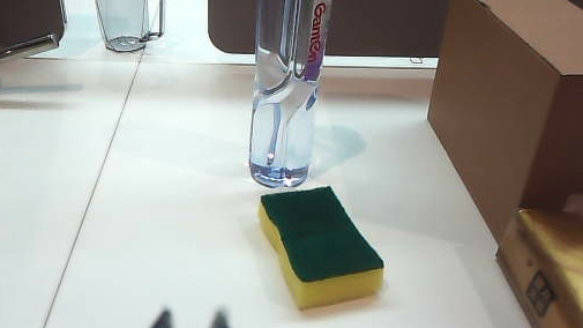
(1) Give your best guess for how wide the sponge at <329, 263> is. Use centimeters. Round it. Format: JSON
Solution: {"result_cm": 7}
